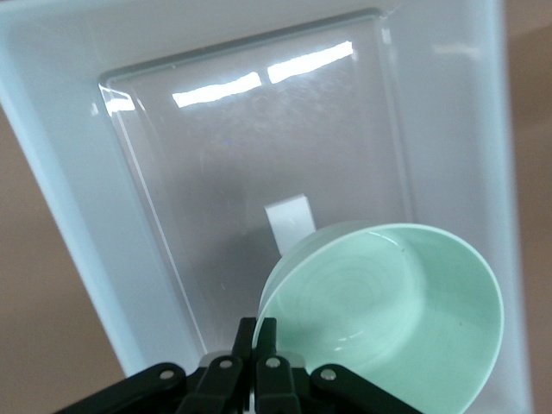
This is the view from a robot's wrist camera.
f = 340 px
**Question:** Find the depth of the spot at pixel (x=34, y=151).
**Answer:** 15.3 centimeters

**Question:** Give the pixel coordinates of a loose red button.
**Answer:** not found

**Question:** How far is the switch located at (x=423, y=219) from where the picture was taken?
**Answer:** not visible

